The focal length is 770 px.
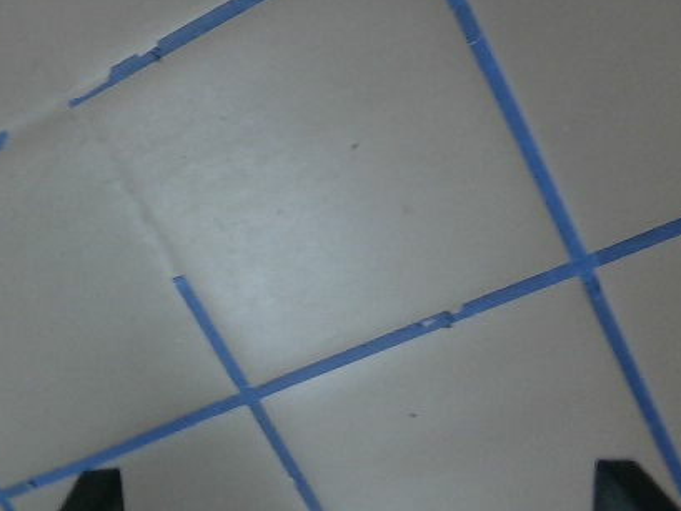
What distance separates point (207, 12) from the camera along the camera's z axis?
0.46 metres

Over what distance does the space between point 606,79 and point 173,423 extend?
1.257ft

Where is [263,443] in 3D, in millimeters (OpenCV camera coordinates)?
(-57, 139, 580)

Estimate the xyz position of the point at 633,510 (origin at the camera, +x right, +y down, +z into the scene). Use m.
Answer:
(0.049, 0.042, 0.134)

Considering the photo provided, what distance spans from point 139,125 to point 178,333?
0.15 m

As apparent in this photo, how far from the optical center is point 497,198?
49.1 centimetres

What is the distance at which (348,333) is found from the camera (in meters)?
0.54

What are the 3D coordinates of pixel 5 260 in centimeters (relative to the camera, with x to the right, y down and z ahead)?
(-24.1, 0.4, 54.6)

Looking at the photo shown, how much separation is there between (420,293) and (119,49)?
0.25m

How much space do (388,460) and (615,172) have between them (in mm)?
257

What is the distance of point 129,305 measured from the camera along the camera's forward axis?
549 mm

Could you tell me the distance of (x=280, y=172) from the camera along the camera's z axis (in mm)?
499

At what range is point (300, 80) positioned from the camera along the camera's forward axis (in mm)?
475

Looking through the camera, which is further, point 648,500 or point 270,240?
point 270,240

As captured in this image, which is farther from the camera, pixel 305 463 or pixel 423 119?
pixel 305 463

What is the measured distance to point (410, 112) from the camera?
0.47m

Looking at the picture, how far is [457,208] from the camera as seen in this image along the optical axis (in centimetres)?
49.6

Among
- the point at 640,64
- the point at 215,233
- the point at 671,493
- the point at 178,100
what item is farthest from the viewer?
the point at 671,493

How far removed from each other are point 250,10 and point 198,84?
0.06 metres

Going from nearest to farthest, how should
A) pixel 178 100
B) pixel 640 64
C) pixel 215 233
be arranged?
pixel 640 64, pixel 178 100, pixel 215 233

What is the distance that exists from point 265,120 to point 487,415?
255 millimetres

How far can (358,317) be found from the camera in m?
0.53

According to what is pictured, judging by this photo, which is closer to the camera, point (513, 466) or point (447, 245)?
point (447, 245)
